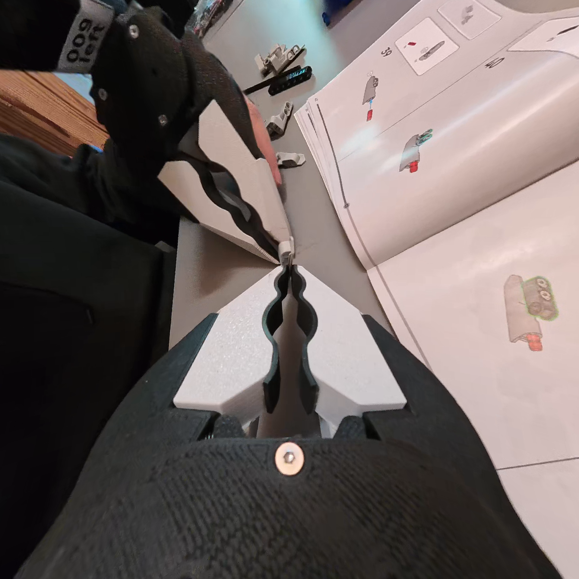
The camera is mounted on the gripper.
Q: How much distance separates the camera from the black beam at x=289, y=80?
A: Looks like 252mm.
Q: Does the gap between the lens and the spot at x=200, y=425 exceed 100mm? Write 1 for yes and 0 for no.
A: 0
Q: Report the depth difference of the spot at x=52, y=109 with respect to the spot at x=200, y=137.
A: 405mm behind.
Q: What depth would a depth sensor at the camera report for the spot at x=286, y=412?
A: It's roughly 143mm from the lens.
